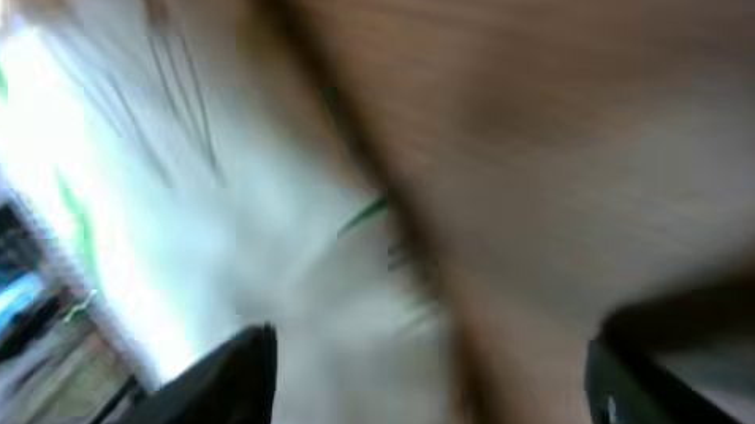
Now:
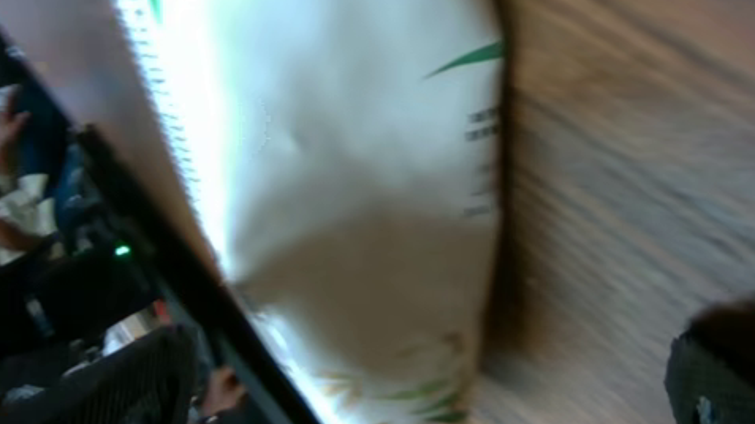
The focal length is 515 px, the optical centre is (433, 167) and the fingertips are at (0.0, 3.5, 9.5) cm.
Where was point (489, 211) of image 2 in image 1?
[430, 321]
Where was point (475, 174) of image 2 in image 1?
[405, 295]
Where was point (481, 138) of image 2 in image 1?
[400, 266]
